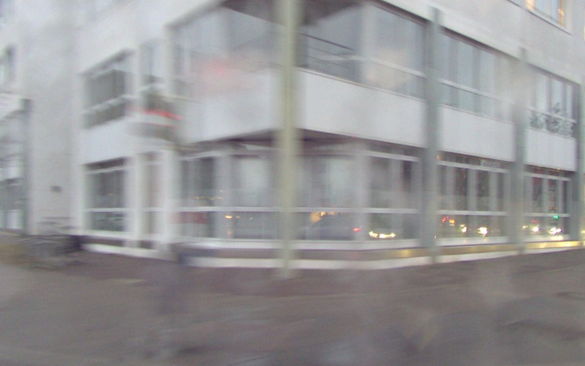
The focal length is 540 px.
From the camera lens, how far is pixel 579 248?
68.4ft

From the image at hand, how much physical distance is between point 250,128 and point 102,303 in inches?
227

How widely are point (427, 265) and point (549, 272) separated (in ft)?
9.63

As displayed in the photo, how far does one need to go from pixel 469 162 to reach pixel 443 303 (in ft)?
30.0

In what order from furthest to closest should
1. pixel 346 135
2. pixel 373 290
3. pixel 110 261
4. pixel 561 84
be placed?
pixel 561 84
pixel 110 261
pixel 346 135
pixel 373 290

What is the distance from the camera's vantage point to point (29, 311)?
8.18 m

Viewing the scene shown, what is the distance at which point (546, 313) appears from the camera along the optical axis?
836cm

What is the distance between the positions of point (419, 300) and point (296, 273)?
335 centimetres

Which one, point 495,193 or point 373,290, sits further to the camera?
point 495,193

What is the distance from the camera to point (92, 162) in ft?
69.7

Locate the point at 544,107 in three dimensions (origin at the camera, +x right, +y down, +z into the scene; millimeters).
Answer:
(9380, -2683, 20611)

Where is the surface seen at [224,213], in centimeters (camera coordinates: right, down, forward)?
(-181, 78, 1409)

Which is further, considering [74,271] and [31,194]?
[31,194]

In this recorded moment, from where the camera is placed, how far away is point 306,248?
13.9m

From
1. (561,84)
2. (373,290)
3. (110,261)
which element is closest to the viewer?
(373,290)

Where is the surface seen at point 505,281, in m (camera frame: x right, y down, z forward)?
(4.66, 2.09, 11.82)

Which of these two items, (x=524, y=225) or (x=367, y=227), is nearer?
(x=367, y=227)

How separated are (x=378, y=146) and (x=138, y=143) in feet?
25.5

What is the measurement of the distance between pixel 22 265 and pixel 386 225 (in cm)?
954

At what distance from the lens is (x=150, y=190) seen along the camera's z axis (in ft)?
57.7

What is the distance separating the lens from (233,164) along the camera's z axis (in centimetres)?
1450

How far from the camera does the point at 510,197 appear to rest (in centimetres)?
1916

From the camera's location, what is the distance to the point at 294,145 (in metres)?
14.5
